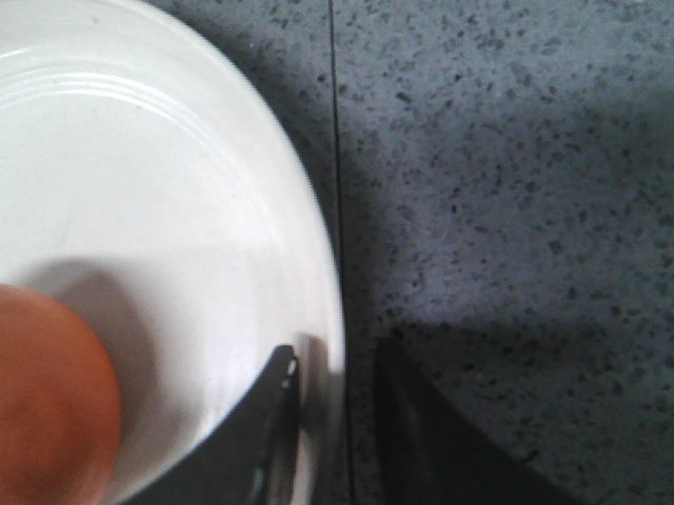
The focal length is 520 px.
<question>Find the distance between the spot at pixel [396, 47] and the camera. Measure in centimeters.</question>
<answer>14.1 centimeters</answer>
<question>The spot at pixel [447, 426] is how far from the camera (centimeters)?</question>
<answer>7.8 centimeters</answer>
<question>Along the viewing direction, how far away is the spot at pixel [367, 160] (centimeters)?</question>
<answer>13.8 centimeters</answer>
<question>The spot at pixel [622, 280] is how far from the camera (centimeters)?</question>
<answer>11.9 centimeters</answer>
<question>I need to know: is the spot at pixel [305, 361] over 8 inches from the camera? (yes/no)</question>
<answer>no</answer>
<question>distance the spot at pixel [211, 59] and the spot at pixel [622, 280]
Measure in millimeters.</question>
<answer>107 millimeters</answer>
